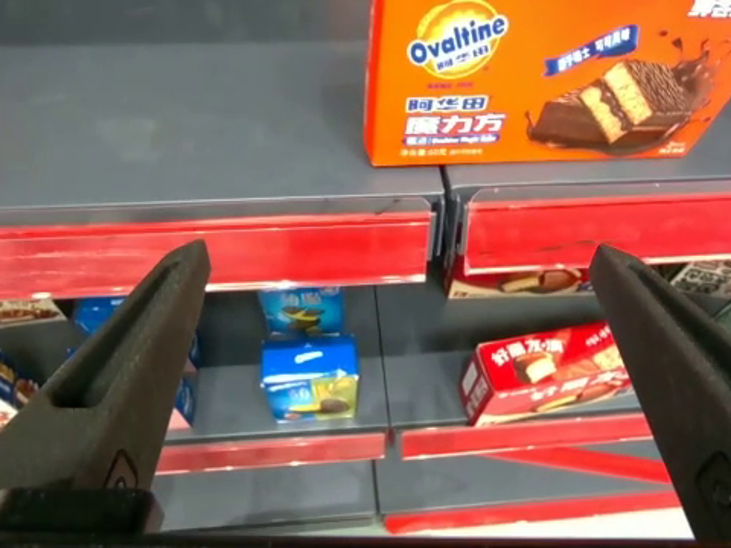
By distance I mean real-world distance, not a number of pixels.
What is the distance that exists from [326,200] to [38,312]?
0.583m

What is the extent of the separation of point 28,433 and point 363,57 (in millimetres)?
305

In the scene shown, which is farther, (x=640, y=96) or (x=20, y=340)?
(x=20, y=340)

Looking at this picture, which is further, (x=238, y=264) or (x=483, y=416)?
(x=483, y=416)

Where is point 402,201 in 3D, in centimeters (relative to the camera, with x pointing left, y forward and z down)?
(-1.9, 25.7, -3.7)

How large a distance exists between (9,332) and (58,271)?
527 millimetres

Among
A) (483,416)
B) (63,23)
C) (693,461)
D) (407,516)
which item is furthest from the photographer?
(407,516)

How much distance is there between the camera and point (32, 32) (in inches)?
12.92

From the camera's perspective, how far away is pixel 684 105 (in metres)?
0.246

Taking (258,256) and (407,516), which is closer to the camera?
(258,256)

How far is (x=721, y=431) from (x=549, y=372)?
0.509 m

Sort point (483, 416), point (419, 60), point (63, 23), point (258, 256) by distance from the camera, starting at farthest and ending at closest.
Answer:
point (483, 416)
point (63, 23)
point (258, 256)
point (419, 60)

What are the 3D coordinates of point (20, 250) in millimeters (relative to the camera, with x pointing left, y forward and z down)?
(171, 246, -12)

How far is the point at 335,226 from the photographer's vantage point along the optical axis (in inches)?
10.17

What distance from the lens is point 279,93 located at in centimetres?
30.3

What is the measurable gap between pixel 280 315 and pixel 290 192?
0.403 meters

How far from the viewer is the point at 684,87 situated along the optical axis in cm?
23.6

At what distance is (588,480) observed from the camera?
97.5 centimetres

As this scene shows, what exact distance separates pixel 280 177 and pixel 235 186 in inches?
0.95

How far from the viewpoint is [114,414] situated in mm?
76

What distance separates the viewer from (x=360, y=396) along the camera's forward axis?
2.175 feet

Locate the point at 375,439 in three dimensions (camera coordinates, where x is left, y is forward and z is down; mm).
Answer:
(-13, 638, 211)

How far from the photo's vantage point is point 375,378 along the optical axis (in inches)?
26.68
